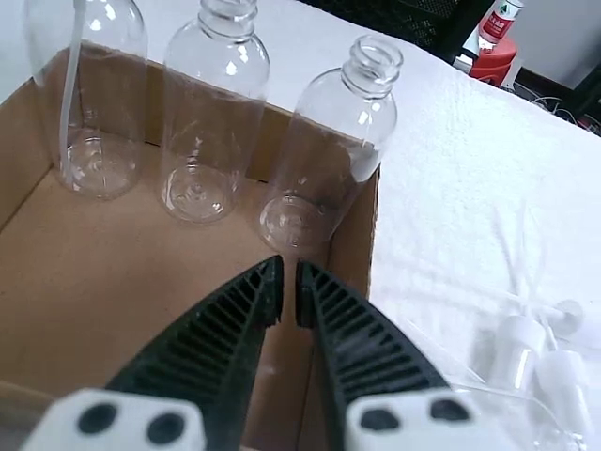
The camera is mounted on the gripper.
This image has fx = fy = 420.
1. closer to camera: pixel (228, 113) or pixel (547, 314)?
Should be pixel (228, 113).
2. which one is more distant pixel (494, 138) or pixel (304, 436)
My answer is pixel (494, 138).
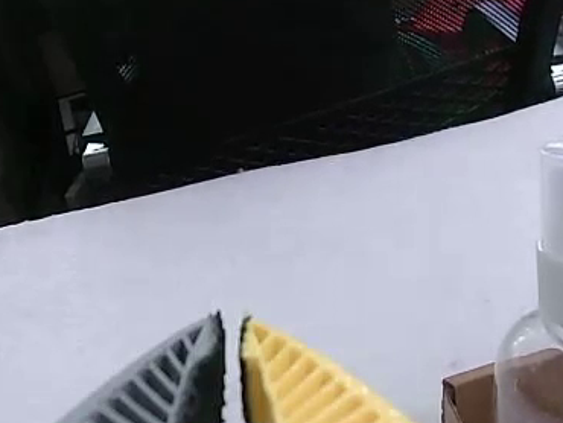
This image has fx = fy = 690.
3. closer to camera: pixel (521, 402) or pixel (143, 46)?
Should be pixel (521, 402).
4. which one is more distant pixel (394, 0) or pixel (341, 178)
My answer is pixel (394, 0).
